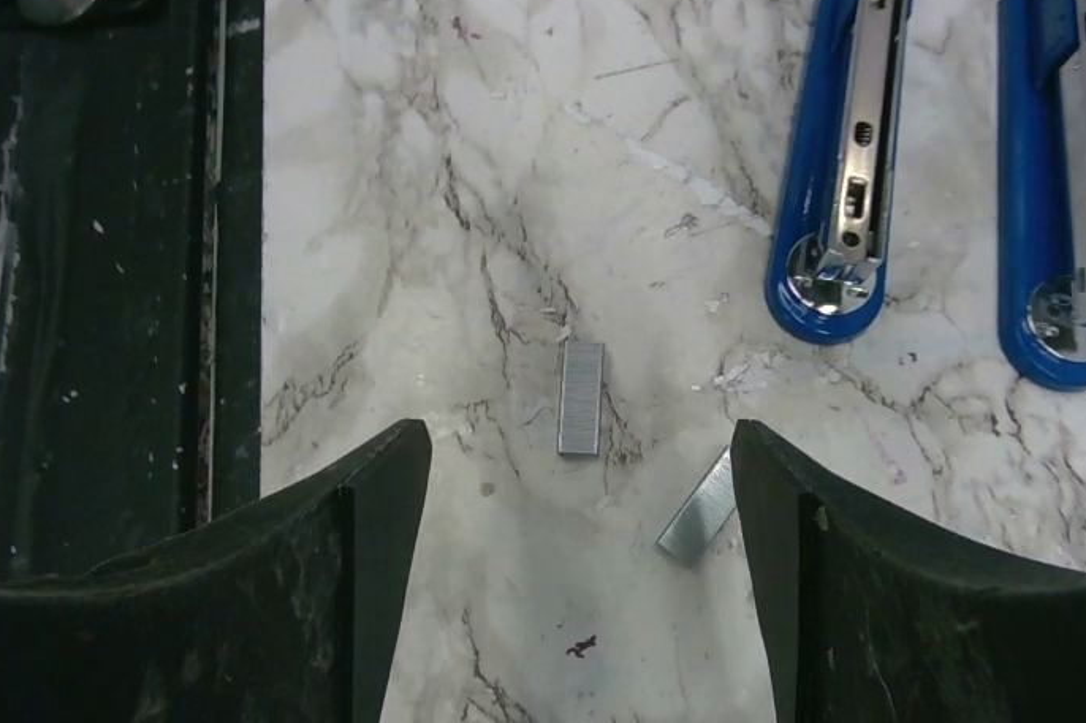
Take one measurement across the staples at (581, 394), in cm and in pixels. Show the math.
Actual size: about 3.7 cm
Edges: (578, 457), (584, 340)
Size in the image = sqrt((584 - 578)^2 + (457 - 340)^2) = 117 px
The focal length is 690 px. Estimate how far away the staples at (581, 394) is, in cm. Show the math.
Depth = focal length * actual size / size in the image = 690 * 3.7 / 117 = 21.8 cm
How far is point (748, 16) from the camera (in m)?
0.26
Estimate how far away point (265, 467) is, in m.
0.21
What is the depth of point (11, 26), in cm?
26.0
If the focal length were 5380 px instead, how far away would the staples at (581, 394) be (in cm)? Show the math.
Depth = focal length * actual size / size in the image = 5380 * 3.7 / 117 = 170.1 cm
